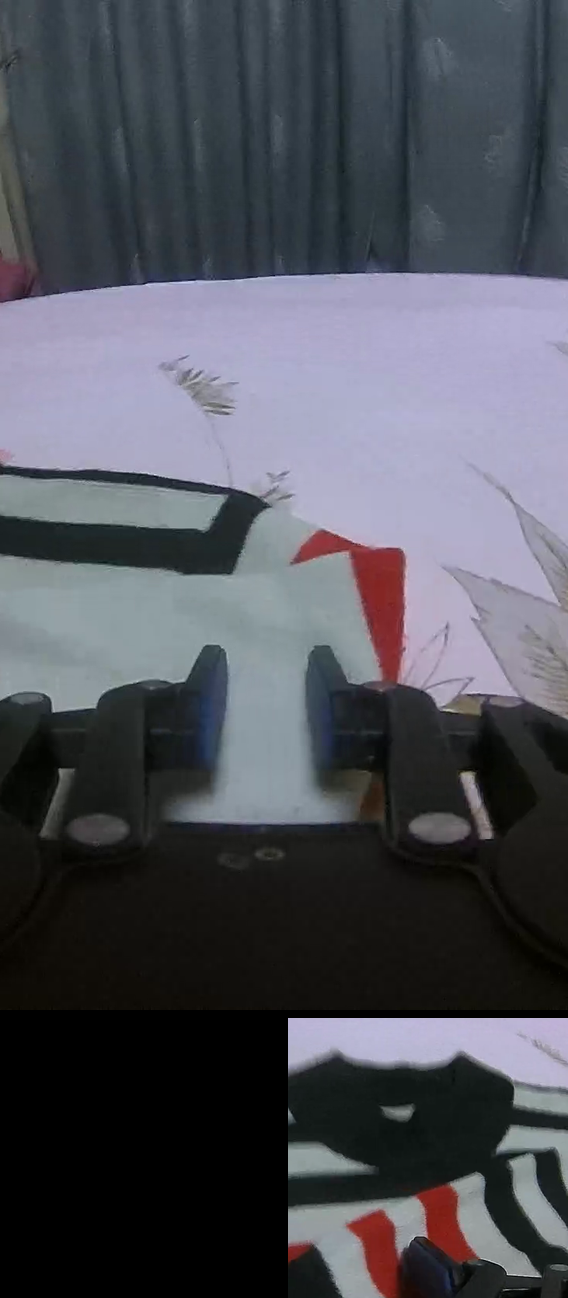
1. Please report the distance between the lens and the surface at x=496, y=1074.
It's roughly 28.1 cm from the lens.
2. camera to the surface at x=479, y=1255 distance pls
Close to 16.4 cm.
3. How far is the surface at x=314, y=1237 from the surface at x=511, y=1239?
I get 9.1 cm.
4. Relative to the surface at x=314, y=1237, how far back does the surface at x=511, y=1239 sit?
Around 2.8 cm, I think.
